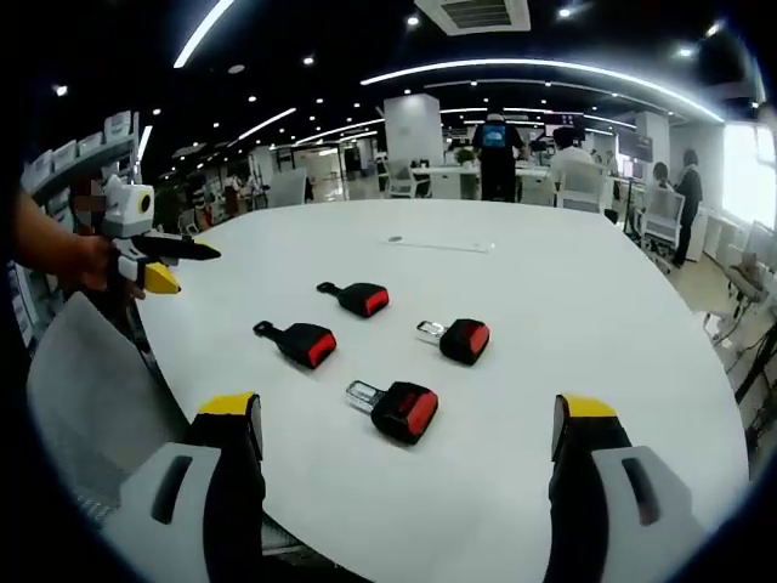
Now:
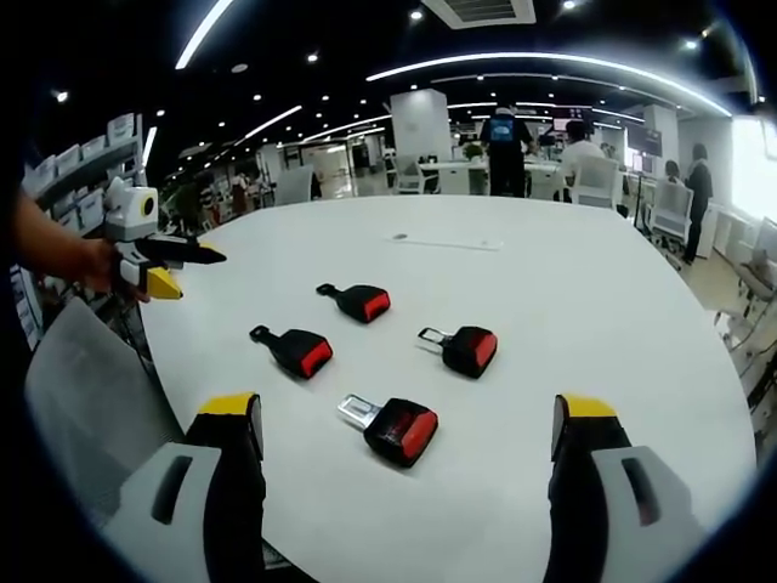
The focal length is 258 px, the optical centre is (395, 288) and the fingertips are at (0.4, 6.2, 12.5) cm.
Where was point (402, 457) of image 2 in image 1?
[407, 434]
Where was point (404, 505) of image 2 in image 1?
[410, 481]
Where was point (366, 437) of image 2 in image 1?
[372, 419]
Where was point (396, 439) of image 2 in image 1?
[401, 417]
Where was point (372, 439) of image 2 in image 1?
[378, 419]
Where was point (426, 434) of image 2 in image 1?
[428, 413]
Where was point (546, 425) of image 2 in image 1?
[546, 424]
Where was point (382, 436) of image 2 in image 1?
[388, 416]
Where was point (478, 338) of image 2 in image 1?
[472, 328]
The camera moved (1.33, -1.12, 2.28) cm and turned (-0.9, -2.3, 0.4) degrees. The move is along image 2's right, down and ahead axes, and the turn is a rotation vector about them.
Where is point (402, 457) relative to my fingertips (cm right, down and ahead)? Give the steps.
Match in image 1: (407, 434)
Lens distortion: too large to triangulate
Depth ≈ 16.8 cm
Right of the camera ≈ 0.5 cm
Down from the camera ≈ 13.0 cm
From the fingertips = (right, down, depth) − fingertips = (0.5, 13.0, 16.8) − (0.4, 6.2, 12.5) = (0.1, 6.8, 4.3) cm
Would closing now pinch that exact spot? no
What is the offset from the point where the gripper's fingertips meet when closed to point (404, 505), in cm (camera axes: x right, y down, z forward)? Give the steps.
Match in image 1: (410, 481)
Lens distortion: too large to triangulate
Depth ≈ 14.1 cm
Right of the camera ≈ 0.7 cm
Down from the camera ≈ 16.2 cm
From the fingertips = (right, down, depth) − fingertips = (0.7, 16.2, 14.1) − (0.4, 6.2, 12.5) = (0.3, 10.0, 1.6) cm
Would closing now pinch that exact spot? no
